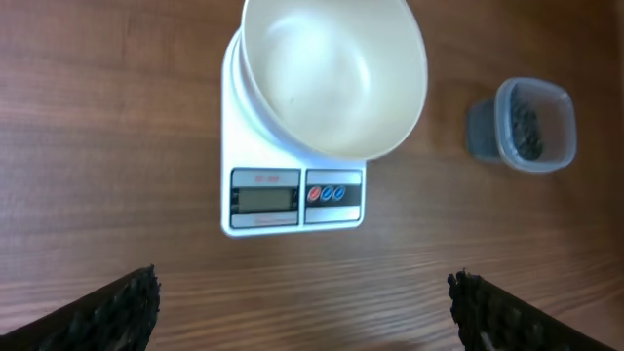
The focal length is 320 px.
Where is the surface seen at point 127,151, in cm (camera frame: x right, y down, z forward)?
(-15.6, -2.1, 26.3)

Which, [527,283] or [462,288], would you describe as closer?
[462,288]

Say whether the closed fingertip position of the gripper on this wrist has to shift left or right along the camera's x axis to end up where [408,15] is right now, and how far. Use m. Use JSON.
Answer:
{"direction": "right", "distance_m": 0.084}

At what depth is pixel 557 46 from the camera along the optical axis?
0.59 meters

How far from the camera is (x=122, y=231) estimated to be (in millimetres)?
258

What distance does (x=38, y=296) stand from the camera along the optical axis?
232mm

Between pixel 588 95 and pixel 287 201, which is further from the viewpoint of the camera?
pixel 588 95

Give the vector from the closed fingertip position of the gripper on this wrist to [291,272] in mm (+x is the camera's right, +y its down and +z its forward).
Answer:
(-22, 64, 228)

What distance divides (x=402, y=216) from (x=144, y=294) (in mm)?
344

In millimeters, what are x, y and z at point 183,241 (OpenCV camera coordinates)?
(-114, 57, 279)

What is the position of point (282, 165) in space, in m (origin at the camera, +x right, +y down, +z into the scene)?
(-0.029, -0.010, 0.300)

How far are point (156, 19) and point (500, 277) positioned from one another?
1.801 ft

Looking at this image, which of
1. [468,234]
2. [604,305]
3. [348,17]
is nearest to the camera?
[348,17]

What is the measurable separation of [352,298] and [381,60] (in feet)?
0.84

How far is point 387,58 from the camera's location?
1.014 ft

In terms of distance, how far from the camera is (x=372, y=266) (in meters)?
0.37

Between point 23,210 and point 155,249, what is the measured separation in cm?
9.5

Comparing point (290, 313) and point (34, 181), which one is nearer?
point (34, 181)

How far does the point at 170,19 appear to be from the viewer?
11.19 inches

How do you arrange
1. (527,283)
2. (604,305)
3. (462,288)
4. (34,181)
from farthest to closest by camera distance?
1. (604,305)
2. (527,283)
3. (34,181)
4. (462,288)

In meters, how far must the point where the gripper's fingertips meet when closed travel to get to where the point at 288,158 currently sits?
0.21

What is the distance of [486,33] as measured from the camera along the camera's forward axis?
492 millimetres

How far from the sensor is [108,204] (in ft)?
0.84

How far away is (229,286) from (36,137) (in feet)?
0.64

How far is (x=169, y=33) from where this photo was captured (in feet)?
0.93

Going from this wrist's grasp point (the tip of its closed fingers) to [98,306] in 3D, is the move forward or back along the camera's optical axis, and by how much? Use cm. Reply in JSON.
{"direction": "back", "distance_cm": 2.6}

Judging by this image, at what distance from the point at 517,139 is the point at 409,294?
25.4cm
